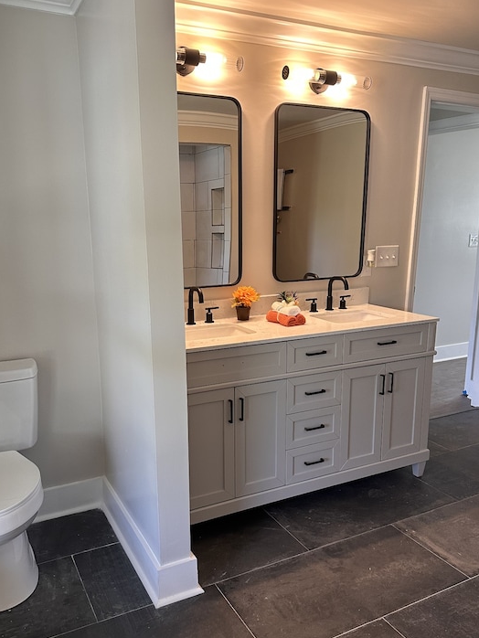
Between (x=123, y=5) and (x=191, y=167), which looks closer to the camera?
(x=123, y=5)

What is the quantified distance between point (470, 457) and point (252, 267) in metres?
1.73

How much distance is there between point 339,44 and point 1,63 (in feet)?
5.53

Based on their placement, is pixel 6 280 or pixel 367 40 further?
pixel 367 40

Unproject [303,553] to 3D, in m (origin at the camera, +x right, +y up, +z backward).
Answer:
(0.27, -0.99, -2.28)

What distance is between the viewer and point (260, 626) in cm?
187

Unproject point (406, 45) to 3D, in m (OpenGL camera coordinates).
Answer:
(0.92, 1.50, -3.09)

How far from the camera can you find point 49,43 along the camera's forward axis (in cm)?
229

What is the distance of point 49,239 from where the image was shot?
2.40 meters

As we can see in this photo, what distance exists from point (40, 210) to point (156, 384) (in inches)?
40.4

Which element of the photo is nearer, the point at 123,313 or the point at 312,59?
the point at 123,313

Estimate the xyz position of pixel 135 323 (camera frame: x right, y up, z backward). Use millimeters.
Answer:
(-370, -16, -1961)

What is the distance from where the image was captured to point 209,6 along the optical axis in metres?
2.53

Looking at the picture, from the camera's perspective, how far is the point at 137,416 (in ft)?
6.80

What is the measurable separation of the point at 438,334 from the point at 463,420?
1445mm

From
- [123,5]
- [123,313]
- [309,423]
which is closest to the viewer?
[123,5]

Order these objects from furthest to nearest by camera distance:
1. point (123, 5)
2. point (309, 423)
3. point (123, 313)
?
1. point (309, 423)
2. point (123, 313)
3. point (123, 5)

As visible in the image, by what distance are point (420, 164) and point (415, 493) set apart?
191cm

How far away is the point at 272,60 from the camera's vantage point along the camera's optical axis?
281 centimetres

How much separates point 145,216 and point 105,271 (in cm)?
61

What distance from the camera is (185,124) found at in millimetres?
2607

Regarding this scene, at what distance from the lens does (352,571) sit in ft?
7.11

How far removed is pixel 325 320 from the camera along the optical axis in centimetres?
292
